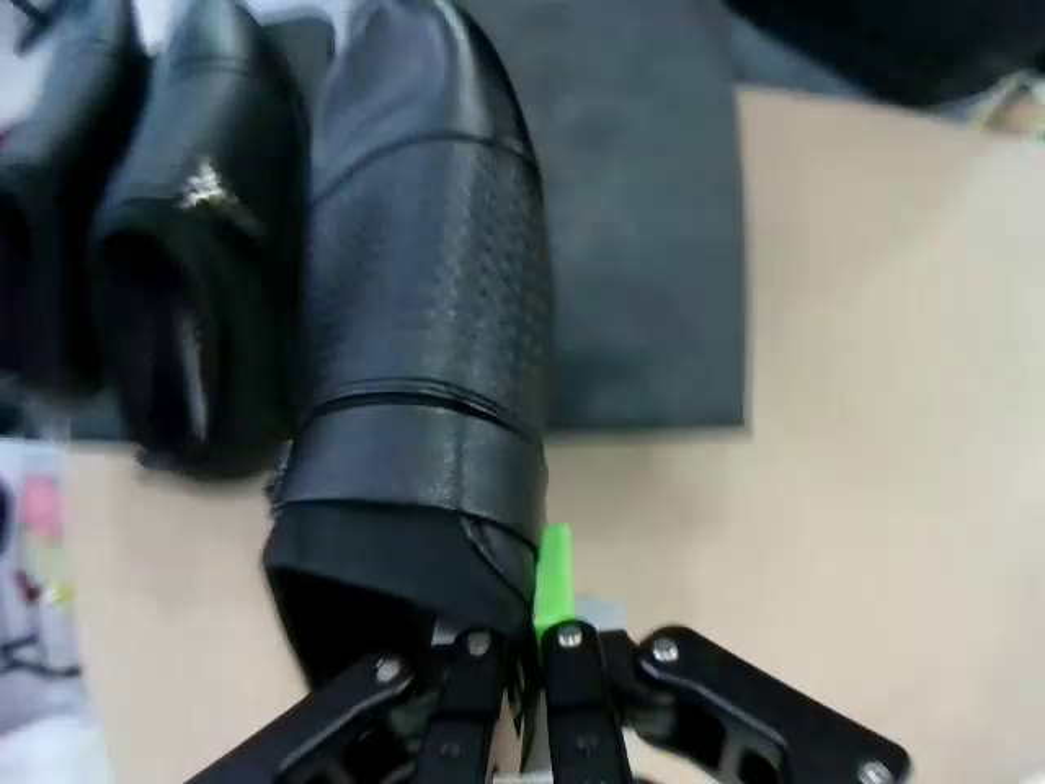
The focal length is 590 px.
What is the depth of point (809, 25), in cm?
36.9
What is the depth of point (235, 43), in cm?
25.1
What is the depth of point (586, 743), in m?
0.079
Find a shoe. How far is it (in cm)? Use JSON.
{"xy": [409, 510], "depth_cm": 11.4}
